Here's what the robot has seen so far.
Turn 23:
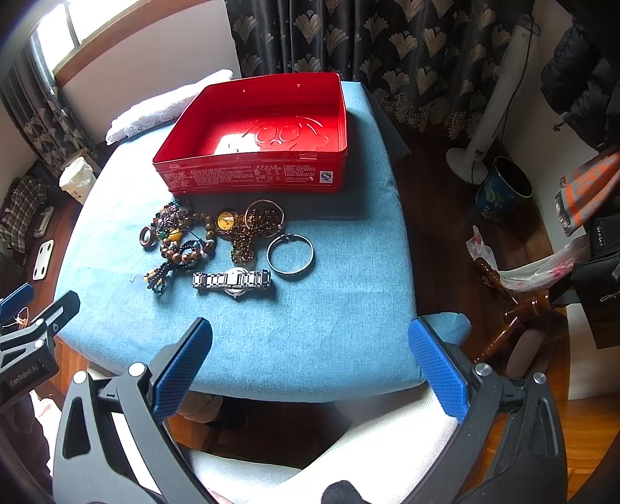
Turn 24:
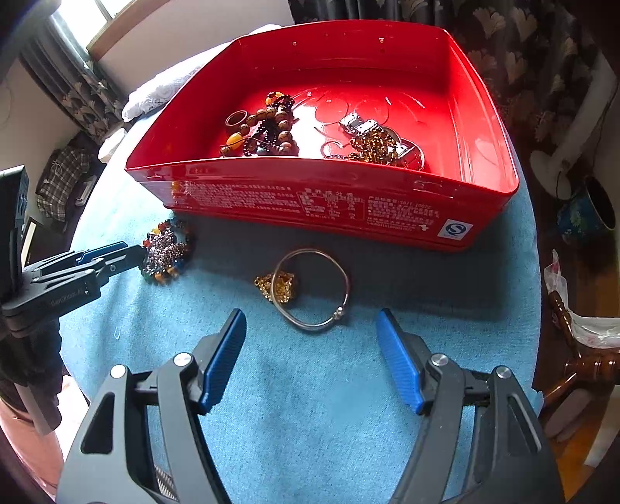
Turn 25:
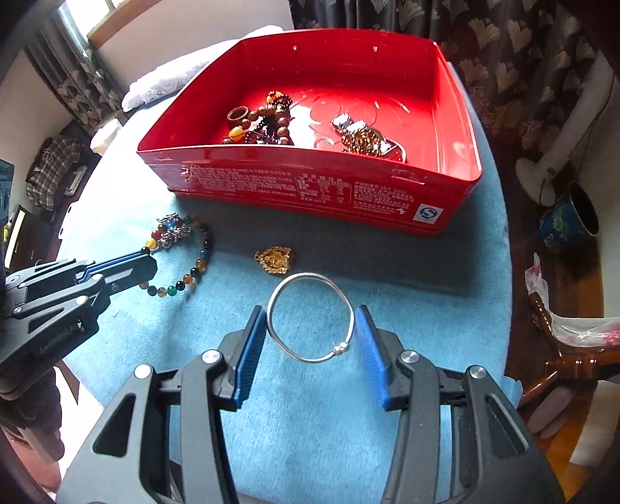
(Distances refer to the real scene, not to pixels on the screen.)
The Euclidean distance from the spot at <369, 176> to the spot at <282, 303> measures 96 mm.
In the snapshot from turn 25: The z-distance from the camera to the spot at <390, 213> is 145 mm.
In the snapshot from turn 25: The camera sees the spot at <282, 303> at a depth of 154 mm.
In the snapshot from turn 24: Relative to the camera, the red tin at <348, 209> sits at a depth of 118 mm.
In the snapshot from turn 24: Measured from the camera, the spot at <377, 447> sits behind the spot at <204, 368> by 31 mm.
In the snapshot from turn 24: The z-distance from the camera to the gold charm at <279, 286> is 142 mm.
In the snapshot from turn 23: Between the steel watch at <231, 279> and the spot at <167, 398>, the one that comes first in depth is the spot at <167, 398>.
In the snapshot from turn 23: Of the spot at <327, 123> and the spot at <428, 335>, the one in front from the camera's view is the spot at <428, 335>.
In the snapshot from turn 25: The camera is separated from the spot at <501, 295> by 133 mm.
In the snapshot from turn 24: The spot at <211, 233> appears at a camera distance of 172 mm.
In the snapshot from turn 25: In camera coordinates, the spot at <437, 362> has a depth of 126 mm.
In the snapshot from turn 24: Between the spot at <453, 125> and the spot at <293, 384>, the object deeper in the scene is the spot at <453, 125>.
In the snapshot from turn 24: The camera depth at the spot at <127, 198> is 223 mm.
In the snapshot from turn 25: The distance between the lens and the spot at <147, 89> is 280 mm.
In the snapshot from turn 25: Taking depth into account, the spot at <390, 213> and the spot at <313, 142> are 107 mm apart.
